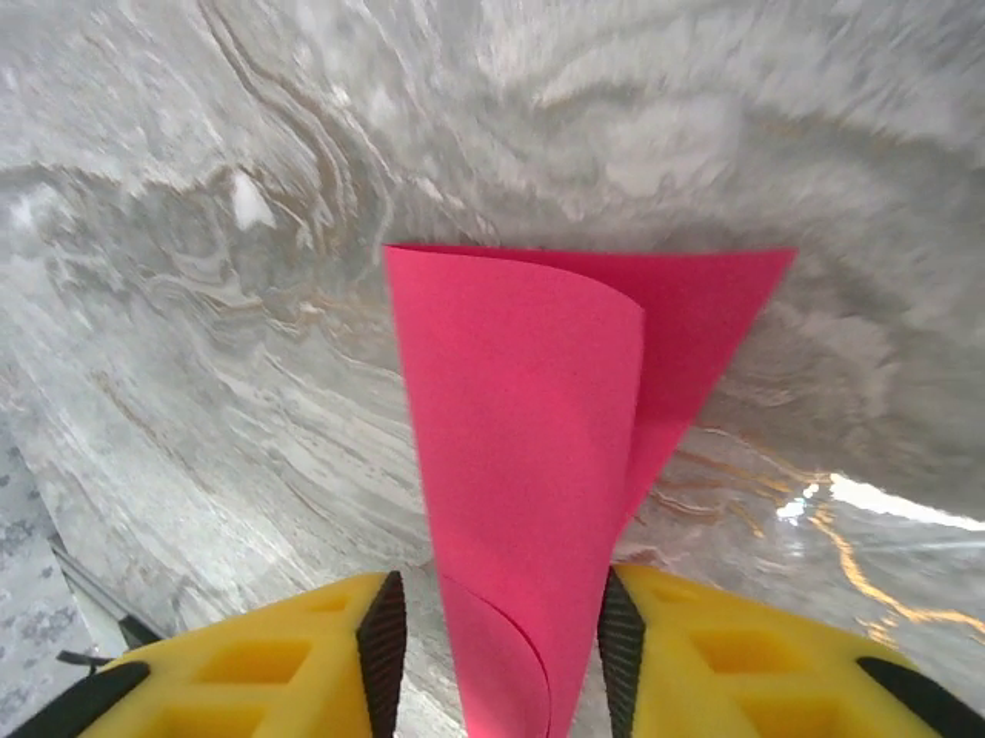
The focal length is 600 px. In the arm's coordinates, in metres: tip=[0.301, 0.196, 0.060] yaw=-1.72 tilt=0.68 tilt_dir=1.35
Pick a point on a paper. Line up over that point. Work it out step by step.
Paper: pixel (562, 369)
Going straight down, the gripper lands at: (628, 478)
Offset right in the picture ≈ -0.014 m
Offset up in the picture ≈ 0.021 m
Picture right, in the arm's axes = (cos(yaw), sin(yaw)) = (cos(-1.72), sin(-1.72)) = (-0.149, -0.989)
Picture up, in the arm's axes = (-sin(yaw), cos(yaw)) = (0.989, -0.149)
Move = offset right × picture right + offset up × picture up = -0.014 × (-0.149, -0.989) + 0.021 × (0.989, -0.149) = (0.023, 0.011) m
New position = tip + move = (0.301, 0.196) + (0.023, 0.011) = (0.324, 0.207) m
Length of the move = √(0.023² + 0.011²) = 0.025 m
Lined up to begin with (within 0.02 m)? 0.025 ≥ 0.02, so no
